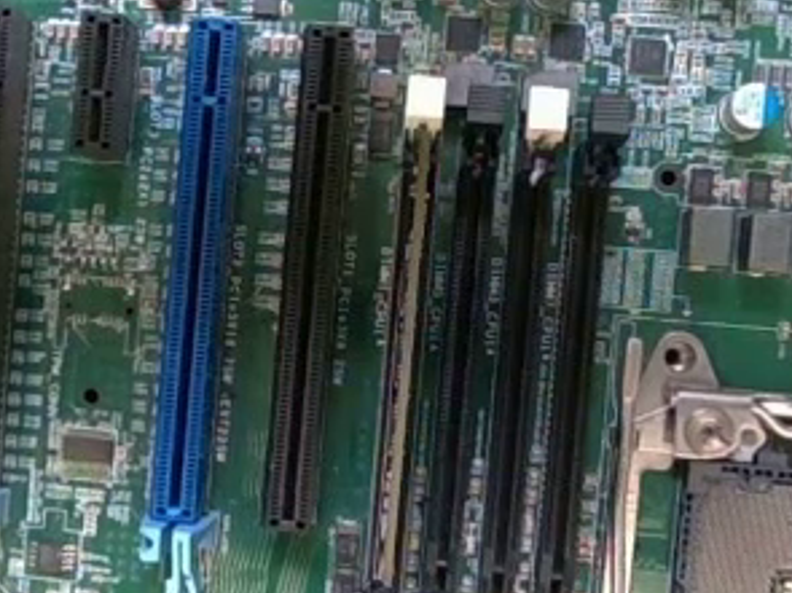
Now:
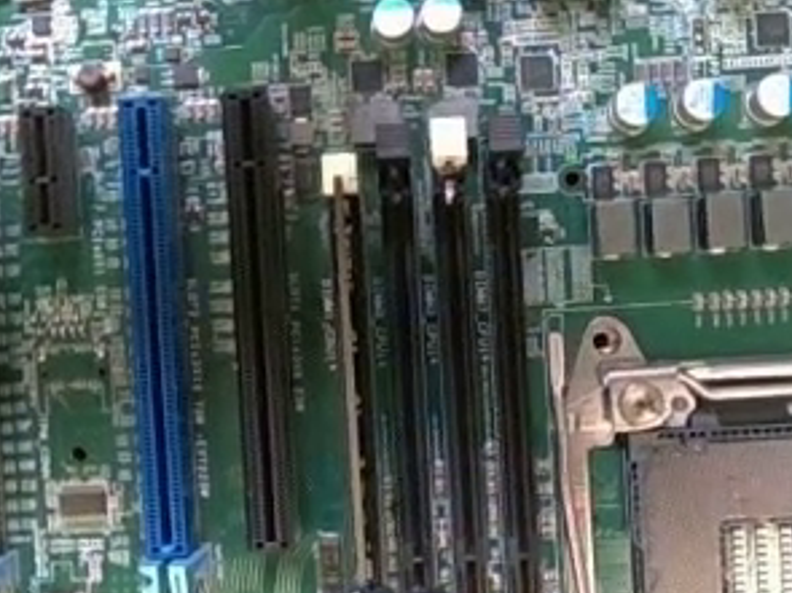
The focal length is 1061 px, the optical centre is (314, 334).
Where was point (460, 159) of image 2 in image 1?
[556, 136]
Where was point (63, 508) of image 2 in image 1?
[65, 451]
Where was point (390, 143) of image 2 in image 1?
[483, 107]
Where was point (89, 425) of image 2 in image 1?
[107, 366]
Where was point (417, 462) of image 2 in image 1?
[455, 458]
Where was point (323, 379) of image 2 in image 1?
[367, 354]
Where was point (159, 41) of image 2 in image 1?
out of view
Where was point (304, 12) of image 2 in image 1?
out of view
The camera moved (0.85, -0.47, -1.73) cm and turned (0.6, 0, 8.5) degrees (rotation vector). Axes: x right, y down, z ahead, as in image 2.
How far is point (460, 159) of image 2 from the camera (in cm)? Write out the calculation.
Same point in image 1: (556, 136)
Lens distortion: small
Without the rotation = (556, 136) rotated by (-0.6, 0, -8.5) degrees = (524, 114)
Disparity in x = 524 - 460 = 64 px
Pixels from centre = 524 - 314 = 210 px
Depth = (focal length · move right - pixels from centre · move ahead) / disparity = (1061 · 0.85 - 210 · (-1.73)) / 64 = (901.85 - (-363.3)) / 64 = 1265.15 / 64 = 19.8 cm
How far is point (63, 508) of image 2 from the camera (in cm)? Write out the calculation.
Same point in image 1: (65, 451)
Lens distortion: small
Without the rotation = (65, 451) rotated by (-0.6, 0, -8.5) degrees = (86, 498)
Disparity in x = 86 - 63 = 23 px
Pixels from centre = 86 - 314 = -228 px
Depth = (focal length · move right - pixels from centre · move ahead) / disparity = (1061 · 0.85 - (-228) · (-1.73)) / 23 = (901.85 - 394.44) / 23 = 507.41 / 23 = 22.1 cm
